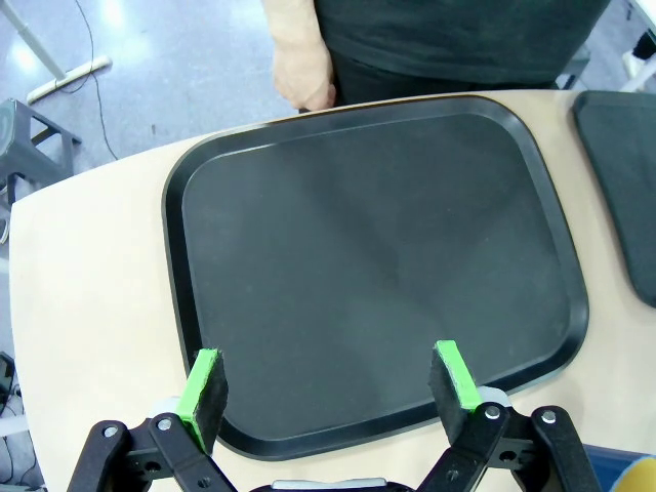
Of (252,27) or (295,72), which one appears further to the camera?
(252,27)

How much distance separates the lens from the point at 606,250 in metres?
0.31

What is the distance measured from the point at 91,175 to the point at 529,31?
46.0cm

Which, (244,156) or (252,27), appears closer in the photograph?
(244,156)

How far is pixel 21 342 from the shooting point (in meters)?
0.26

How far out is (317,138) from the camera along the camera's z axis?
31.2 cm

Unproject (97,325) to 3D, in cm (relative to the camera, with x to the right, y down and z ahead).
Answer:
(-19.7, 6.3, 27.2)

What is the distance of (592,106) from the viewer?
34.4 cm

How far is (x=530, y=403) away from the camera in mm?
273

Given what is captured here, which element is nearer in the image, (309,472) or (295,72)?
(309,472)

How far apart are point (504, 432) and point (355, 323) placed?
0.20 metres

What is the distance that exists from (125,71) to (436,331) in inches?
64.91

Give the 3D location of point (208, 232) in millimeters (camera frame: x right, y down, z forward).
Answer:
(-96, -16, 290)

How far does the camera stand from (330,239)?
0.961 feet

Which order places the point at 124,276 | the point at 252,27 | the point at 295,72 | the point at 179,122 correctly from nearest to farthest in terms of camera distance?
the point at 124,276
the point at 295,72
the point at 179,122
the point at 252,27

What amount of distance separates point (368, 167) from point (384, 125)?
4.7 centimetres

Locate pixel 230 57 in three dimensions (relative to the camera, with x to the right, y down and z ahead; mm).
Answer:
(-393, -787, 1325)

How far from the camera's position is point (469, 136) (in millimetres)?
320

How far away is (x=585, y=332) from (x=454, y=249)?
0.489 feet

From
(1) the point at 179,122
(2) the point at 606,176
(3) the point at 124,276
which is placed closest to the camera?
(3) the point at 124,276

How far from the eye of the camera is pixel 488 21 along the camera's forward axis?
0.940 feet

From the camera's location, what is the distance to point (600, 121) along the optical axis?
1.112ft

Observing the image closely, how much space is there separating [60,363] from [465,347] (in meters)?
0.35
